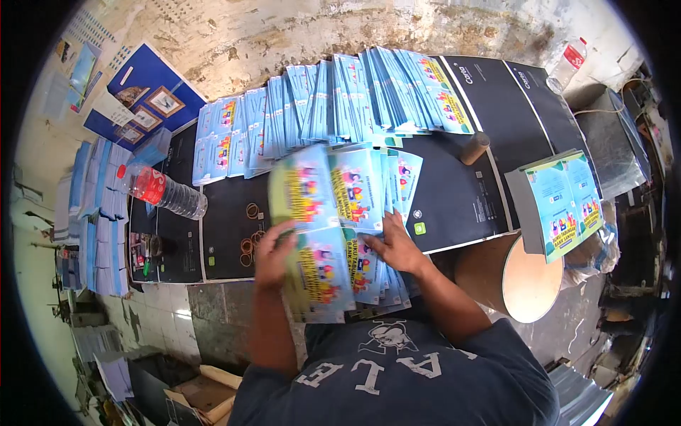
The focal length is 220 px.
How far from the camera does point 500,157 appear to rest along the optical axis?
462 millimetres

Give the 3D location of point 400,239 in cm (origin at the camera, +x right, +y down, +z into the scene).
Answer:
(9.9, 4.5, 39.0)

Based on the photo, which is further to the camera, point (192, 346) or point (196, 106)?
point (192, 346)

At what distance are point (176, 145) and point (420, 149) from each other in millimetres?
897

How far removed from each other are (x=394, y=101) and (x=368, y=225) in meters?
0.327

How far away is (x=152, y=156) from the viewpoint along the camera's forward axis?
0.587 metres

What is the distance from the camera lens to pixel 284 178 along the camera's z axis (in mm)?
408

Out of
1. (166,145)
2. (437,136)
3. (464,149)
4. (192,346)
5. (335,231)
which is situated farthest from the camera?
(192,346)

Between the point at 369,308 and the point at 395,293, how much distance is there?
66 mm

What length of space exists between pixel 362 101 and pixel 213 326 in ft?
5.851

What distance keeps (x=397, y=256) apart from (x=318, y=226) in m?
0.151

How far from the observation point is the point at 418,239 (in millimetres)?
467

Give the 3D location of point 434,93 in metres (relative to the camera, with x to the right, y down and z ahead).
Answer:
(0.241, -0.330, 0.492)

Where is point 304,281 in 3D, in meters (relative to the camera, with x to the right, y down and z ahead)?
(-0.076, 0.122, 0.387)

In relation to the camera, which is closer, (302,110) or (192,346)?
(302,110)

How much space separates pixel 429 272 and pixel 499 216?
25.9 cm

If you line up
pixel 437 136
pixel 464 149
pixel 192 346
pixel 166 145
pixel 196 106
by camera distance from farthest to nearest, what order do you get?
pixel 192 346, pixel 166 145, pixel 196 106, pixel 437 136, pixel 464 149

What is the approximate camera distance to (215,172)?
0.551 meters

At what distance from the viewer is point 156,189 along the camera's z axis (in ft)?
1.202

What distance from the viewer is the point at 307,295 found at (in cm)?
38.8

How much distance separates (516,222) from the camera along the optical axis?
43.3cm

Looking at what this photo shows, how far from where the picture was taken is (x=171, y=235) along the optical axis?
0.581 m

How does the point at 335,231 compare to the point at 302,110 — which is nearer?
the point at 335,231
